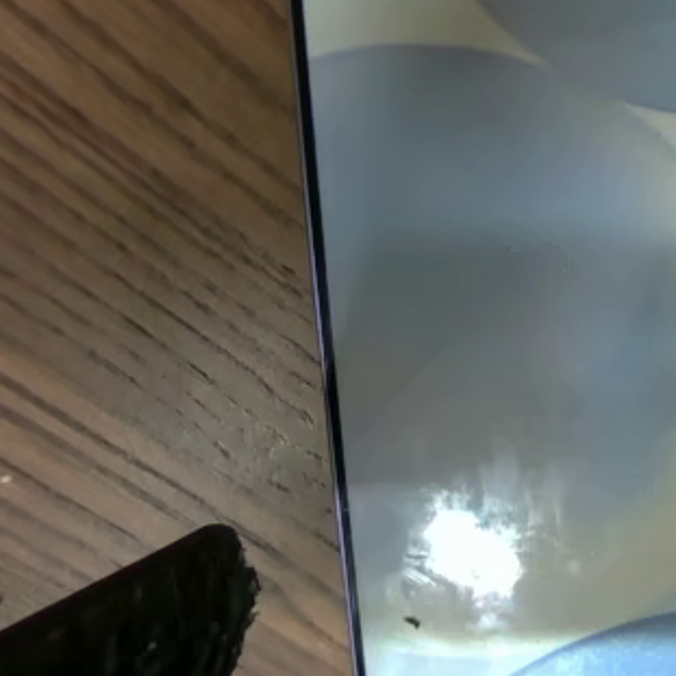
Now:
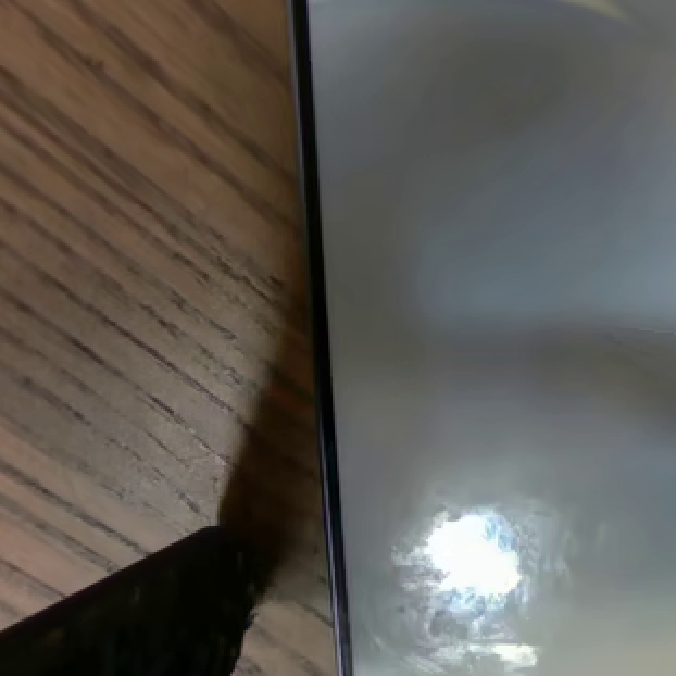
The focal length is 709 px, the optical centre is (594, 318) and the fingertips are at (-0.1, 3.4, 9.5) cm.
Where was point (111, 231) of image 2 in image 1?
[158, 233]
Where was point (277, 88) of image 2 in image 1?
[284, 119]
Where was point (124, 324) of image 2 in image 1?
[168, 306]
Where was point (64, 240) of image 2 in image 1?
[121, 240]
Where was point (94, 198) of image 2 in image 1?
[144, 208]
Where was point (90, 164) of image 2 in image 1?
[141, 181]
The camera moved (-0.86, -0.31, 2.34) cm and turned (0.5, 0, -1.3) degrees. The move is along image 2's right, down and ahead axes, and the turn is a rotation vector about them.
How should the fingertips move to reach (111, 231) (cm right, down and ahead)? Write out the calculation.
Match in image 1: (158, 233)
Lens distortion: small
Without the rotation = (158, 233) rotated by (-0.5, 0, 1.3) degrees = (160, 229)
Shift in x = 160 - 111 = 49 px
Pixels from centre = 160 - 594 = -434 px
Depth = (focal length * move right - pixels from centre * move ahead) / shift = (709 * (-0.86) - (-434) * 2.34) / 49 = (-609.74 - (-1015.56)) / 49 = 405.82 / 49 = 8.3 cm
Right of the camera = (x - centre x) * depth / focal length = (111 - 594) * 8.3 / 709 = -5.7 cm
Down from the camera = (y - centre y) * depth / focal length = (231 - 318) * 8.3 / 709 = -1.0 cm
From the fingertips = (right, down, depth) - fingertips = (-5.7, -1.0, 8.3) - (-0.1, 3.4, 9.5) = (-5.6, -4.4, -1.2) cm
Would closing now pinch that exact spot? no
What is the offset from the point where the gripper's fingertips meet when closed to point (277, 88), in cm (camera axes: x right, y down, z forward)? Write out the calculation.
Match in image 1: (284, 119)
Lens distortion: small
Without the rotation = (284, 119) rotated by (-0.5, 0, 1.3) degrees = (289, 119)
Shift in y = 119 - 88 = 31 px
Pixels from centre = 119 - 318 = -199 px
Depth = (focal length * move down - pixels from centre * move ahead) / shift = (709 * (-0.31) - (-199) * 2.34) / 31 = (-219.79 - (-465.66)) / 31 = 245.87 / 31 = 7.9 cm
Right of the camera = (x - centre x) * depth / focal length = (277 - 594) * 7.9 / 709 = -3.5 cm
Down from the camera = (y - centre y) * depth / focal length = (88 - 318) * 7.9 / 709 = -2.6 cm
From the fingertips = (right, down, depth) - fingertips = (-3.5, -2.6, 7.9) - (-0.1, 3.4, 9.5) = (-3.4, -6.0, -1.6) cm
Would closing now pinch that exact spot? no
